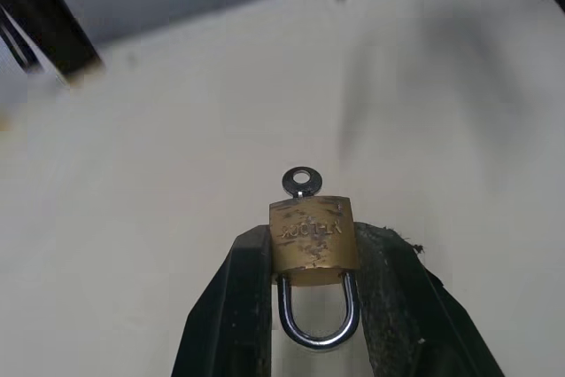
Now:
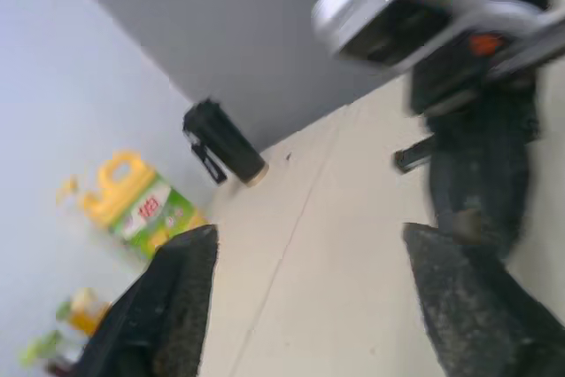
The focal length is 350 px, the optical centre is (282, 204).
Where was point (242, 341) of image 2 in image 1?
out of view
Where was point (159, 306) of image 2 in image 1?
on the gripper
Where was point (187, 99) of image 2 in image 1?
out of view
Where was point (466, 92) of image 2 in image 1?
out of view
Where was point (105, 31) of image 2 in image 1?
out of view
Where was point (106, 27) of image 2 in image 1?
out of view
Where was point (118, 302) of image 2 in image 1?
on the gripper
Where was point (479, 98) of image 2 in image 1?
out of view
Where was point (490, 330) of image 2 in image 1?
on the gripper
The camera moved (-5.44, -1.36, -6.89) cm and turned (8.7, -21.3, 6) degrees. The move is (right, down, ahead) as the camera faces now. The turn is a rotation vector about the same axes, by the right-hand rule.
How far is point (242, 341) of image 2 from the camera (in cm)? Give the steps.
Match in image 1: out of view, so can't triangulate
Estimated depth ≈ 33.8 cm
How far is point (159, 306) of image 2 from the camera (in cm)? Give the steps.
Match in image 1: it moves with the camera, so can't triangulate
Estimated depth ≈ 6.2 cm
